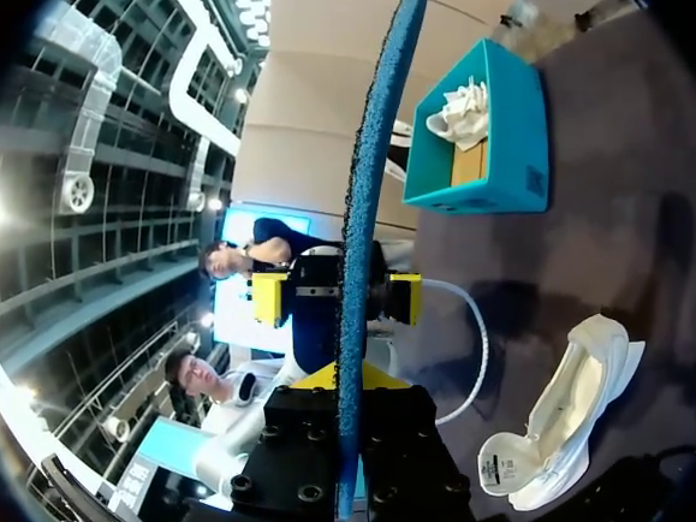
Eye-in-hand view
Query: Can you measure the spot at (298, 124) to the spot at (250, 220)? Use metres. Number only.
Result: 0.86
Query: Which is nearer in depth, the spot at (250, 220) or the spot at (158, 296)?
Result: spot at (250, 220)
Query: What distance is the spot at (436, 149) from the camera at? Use metres. Number only.
Result: 0.64
Query: please estimate depth for the spot at (441, 327)
Use metres. Number only.
Result: 0.62
Query: What is the depth value of the spot at (399, 165)? Use metres. Number only.
Result: 1.66
Query: checking depth order, the spot at (423, 243) or the spot at (298, 124) nearer the camera?
Result: spot at (423, 243)
Query: Can you measure the spot at (399, 165) to the spot at (441, 327)? Use metres. Number only.
Result: 1.34
